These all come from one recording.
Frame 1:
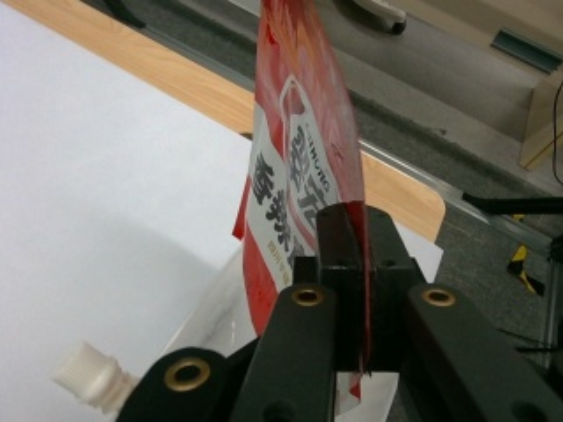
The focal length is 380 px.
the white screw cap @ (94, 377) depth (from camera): 16 centimeters
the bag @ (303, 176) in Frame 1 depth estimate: 13 centimeters
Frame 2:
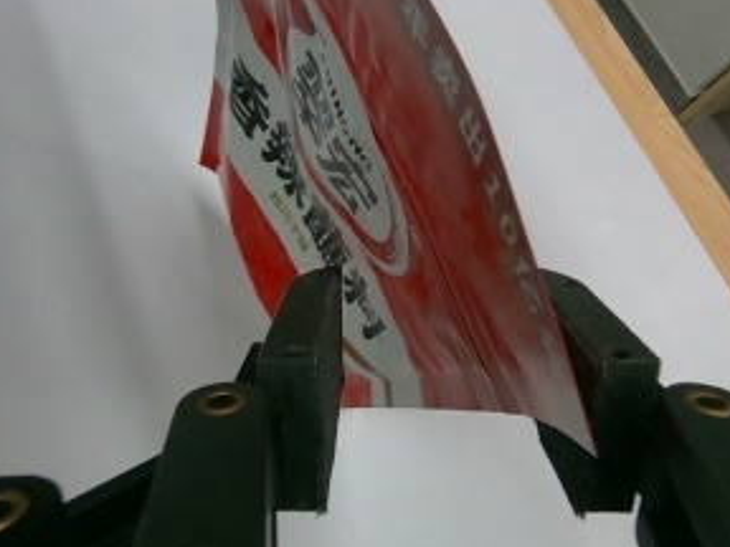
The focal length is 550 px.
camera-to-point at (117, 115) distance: 31 centimeters
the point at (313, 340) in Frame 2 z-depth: 8 centimeters
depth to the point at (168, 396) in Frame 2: 26 centimeters
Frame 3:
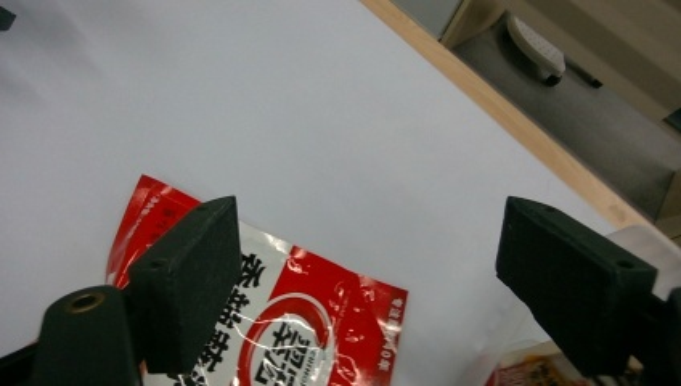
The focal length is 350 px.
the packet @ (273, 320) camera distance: 25 centimeters
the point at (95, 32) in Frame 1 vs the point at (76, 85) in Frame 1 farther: the point at (95, 32) in Frame 1
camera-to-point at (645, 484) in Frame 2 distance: 7 centimeters
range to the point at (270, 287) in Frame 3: 26 centimeters
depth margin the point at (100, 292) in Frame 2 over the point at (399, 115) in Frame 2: 18 centimeters
